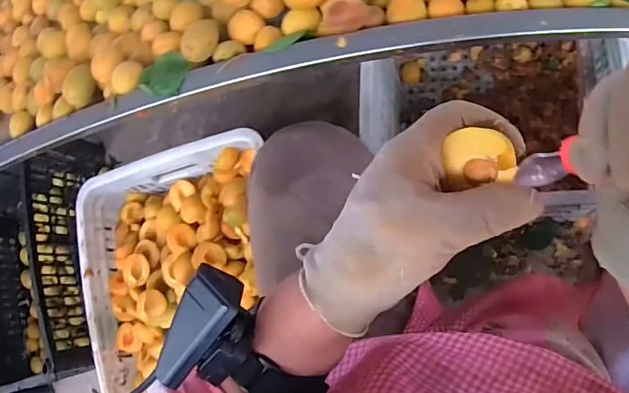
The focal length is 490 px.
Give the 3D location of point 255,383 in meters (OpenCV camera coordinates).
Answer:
(-0.038, 0.103, 0.263)

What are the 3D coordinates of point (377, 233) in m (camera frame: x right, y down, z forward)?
(0.031, 0.018, 0.236)

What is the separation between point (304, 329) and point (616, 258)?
161 mm

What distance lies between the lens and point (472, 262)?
78.7 cm

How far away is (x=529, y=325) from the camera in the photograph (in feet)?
1.348

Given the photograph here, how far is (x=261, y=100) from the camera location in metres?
0.907

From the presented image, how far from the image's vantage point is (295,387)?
0.879ft

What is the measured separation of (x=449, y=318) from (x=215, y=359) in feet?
0.936

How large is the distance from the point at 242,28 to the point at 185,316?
34.9cm

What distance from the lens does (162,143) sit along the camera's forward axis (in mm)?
1041

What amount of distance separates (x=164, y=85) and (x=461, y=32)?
30.2 cm

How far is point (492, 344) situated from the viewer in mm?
291

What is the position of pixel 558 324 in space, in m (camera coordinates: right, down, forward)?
(0.223, 0.118, 0.400)

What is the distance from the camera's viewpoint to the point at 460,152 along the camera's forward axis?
0.248 metres

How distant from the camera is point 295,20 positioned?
481 millimetres

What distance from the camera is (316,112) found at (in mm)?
862
